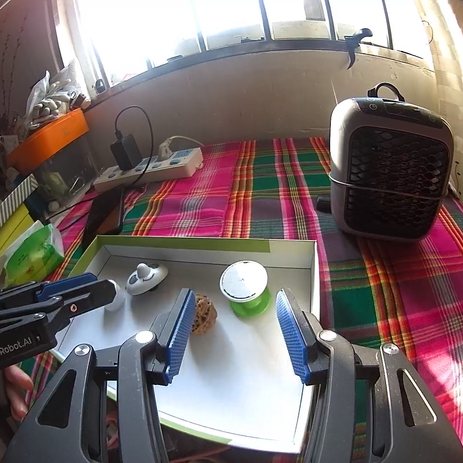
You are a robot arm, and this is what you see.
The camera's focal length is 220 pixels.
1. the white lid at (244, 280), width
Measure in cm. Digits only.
3.4
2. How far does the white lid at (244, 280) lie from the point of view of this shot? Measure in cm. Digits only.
15.2
